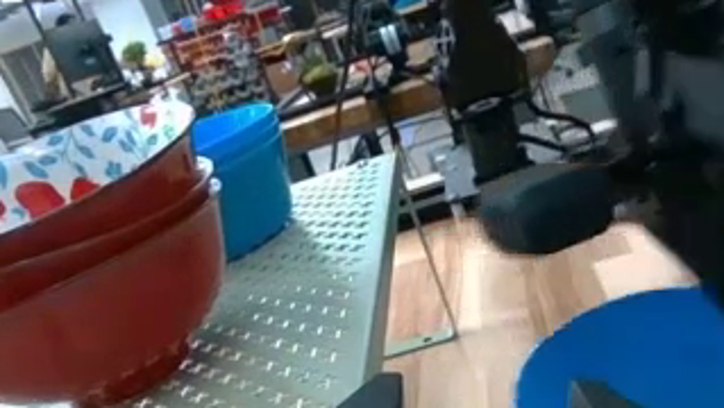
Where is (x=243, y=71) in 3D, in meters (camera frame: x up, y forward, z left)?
(0.698, 4.110, 0.619)

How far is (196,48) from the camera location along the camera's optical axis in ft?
13.405

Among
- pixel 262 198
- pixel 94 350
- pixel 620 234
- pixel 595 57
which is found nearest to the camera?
pixel 94 350

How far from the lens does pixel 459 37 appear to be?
66.7cm

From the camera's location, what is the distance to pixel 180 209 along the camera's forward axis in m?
0.265

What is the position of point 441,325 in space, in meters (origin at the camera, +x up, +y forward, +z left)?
(-0.091, 0.545, -0.060)

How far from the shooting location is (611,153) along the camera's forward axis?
32.1 cm

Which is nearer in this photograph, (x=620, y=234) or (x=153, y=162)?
(x=153, y=162)

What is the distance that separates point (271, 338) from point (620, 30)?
0.188m

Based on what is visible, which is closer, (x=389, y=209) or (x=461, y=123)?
(x=389, y=209)

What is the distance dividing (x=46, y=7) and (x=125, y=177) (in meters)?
4.207

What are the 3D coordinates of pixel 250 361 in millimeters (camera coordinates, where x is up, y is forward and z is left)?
(-57, 267, 40)

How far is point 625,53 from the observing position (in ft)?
0.998

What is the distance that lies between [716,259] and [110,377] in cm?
25.3

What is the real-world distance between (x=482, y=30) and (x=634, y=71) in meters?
0.381

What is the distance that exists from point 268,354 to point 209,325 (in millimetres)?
65

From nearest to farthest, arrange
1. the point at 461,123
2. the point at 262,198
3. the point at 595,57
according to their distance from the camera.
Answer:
1. the point at 595,57
2. the point at 262,198
3. the point at 461,123

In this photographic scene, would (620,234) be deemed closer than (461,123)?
Yes

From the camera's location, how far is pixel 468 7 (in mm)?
656

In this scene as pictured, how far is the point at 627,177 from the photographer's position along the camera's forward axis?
31.1 centimetres

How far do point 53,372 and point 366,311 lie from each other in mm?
107

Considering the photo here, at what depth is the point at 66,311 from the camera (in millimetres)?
239

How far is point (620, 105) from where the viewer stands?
12.32 inches
